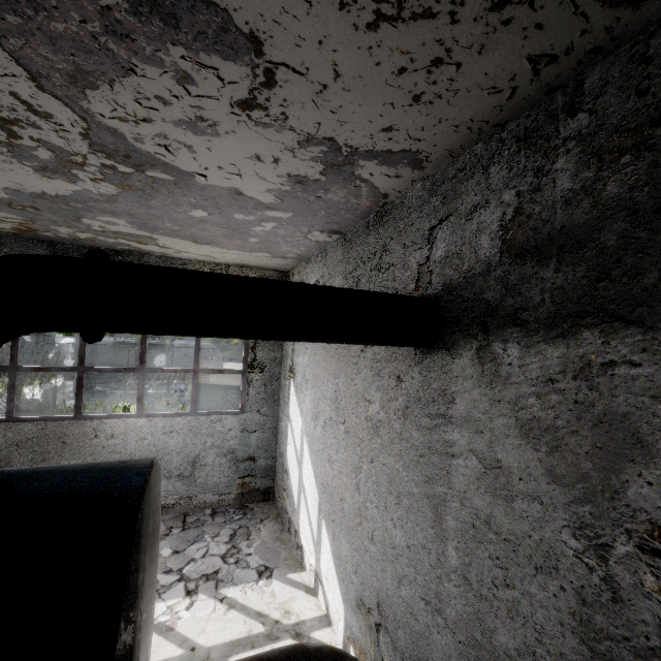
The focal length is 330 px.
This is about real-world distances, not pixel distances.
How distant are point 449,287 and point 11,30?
13.1 ft

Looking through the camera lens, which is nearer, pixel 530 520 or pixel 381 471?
pixel 530 520

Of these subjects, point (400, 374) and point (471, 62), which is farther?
point (400, 374)

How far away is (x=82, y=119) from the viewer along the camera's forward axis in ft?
10.5

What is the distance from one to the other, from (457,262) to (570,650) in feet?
10.2

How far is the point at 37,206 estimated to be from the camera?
5609mm

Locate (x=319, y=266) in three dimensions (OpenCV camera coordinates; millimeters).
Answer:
(-241, -1411, 7340)

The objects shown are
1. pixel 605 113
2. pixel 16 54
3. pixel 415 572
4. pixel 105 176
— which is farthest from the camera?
pixel 105 176

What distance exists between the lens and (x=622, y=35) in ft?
6.77

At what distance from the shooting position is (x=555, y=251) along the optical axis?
97.3 inches

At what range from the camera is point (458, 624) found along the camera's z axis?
10.2ft

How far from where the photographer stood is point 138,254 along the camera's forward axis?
8594mm

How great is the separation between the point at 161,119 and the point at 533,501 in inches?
181

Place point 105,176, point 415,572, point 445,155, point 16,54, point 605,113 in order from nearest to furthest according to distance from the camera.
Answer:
point 605,113
point 16,54
point 445,155
point 415,572
point 105,176

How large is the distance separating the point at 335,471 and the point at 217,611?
321 centimetres

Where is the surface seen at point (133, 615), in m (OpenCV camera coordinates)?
(-1.37, 1.98, 2.30)

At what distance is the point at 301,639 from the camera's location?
5.39m

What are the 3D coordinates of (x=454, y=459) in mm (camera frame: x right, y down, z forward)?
(1234, 1275, 3277)

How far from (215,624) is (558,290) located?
23.4 ft

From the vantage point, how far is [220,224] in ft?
19.9

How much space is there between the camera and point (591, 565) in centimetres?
213

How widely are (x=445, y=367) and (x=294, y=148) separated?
2799mm

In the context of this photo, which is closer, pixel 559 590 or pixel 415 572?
pixel 559 590
